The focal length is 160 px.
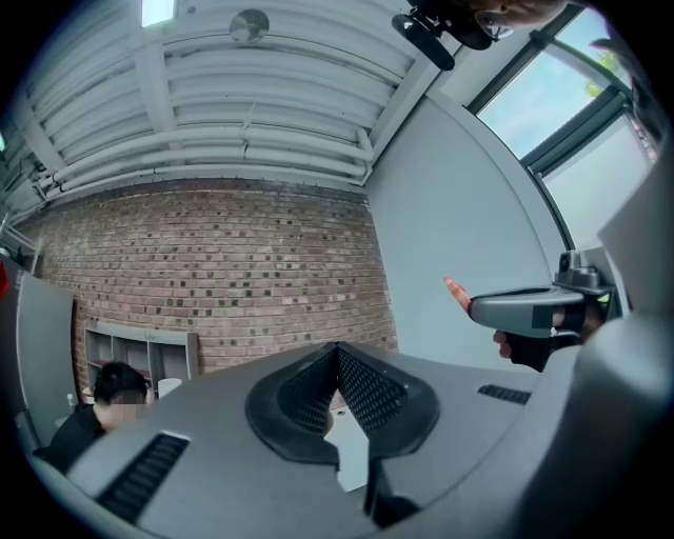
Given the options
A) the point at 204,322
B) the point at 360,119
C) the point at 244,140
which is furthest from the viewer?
the point at 360,119

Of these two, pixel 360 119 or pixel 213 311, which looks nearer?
pixel 213 311

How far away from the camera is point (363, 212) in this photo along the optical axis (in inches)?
58.19

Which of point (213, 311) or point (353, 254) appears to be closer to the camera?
point (213, 311)

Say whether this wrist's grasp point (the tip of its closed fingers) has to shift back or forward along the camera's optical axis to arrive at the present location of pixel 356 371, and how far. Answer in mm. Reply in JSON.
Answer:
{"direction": "back", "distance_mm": 30}

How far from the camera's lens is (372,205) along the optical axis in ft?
4.930

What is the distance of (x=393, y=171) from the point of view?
1.234m

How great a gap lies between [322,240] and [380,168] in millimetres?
943

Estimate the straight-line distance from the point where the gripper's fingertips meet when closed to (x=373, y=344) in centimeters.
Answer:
112.4

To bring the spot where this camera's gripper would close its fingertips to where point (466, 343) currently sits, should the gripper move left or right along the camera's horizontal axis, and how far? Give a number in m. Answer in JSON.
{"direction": "right", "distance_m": 0.734}

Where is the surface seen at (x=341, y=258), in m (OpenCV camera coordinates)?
(0.049, -0.065, 1.215)

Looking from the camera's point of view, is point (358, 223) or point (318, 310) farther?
point (358, 223)

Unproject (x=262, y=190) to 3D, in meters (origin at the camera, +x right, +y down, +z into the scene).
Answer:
(-0.594, -0.631, 1.164)

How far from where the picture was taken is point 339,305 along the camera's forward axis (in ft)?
3.556

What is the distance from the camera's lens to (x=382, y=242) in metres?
1.370

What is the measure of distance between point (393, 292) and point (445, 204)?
2.468 ft

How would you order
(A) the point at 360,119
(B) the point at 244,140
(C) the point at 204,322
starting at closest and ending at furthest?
(C) the point at 204,322
(B) the point at 244,140
(A) the point at 360,119

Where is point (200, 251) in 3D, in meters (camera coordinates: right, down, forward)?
(-0.876, -0.103, 0.852)

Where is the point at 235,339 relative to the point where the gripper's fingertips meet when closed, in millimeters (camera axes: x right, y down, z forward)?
(-583, 366, 672)

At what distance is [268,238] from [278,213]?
0.770 feet

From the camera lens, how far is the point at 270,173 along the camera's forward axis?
1211mm

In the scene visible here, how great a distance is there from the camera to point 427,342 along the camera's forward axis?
93.6 cm

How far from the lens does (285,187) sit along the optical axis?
4.103ft

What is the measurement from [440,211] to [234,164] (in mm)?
1508

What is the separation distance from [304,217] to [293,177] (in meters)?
0.450

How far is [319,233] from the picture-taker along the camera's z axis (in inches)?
47.96

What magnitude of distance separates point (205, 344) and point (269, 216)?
0.951m
